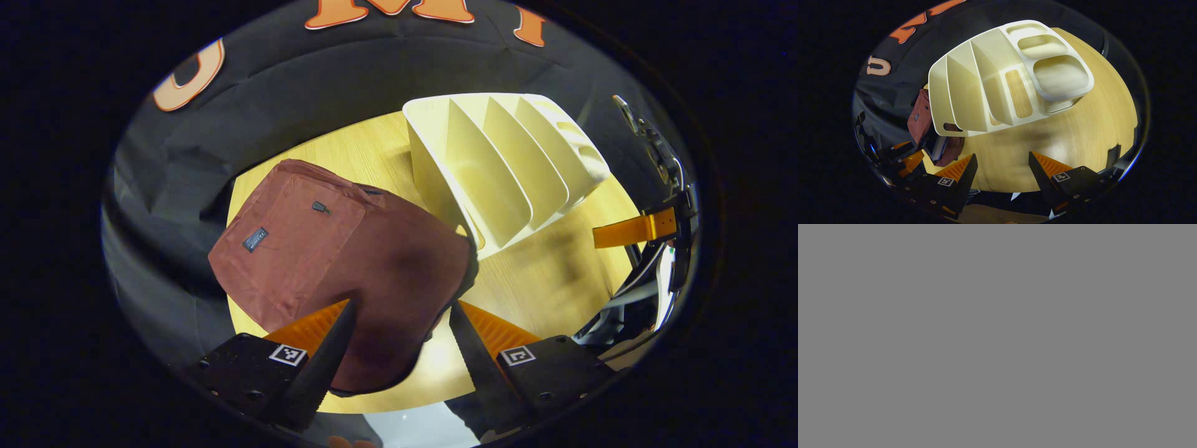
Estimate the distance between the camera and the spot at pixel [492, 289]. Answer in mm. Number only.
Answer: 354
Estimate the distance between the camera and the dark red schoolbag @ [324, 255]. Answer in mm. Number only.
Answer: 293
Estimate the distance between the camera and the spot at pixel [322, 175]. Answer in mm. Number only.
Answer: 322
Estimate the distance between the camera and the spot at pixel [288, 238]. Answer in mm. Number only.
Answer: 304
